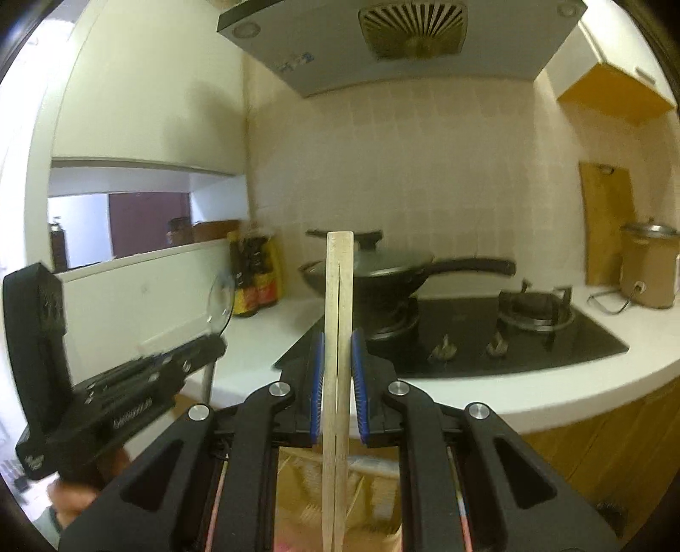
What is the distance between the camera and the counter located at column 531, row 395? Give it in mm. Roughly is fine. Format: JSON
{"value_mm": 271}
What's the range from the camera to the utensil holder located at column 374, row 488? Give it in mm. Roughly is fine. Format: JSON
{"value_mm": 191}
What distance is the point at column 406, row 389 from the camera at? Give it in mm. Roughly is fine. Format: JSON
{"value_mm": 78}
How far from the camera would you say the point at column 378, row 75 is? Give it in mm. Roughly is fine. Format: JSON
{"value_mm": 696}
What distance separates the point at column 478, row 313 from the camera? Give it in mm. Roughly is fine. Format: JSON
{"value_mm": 588}
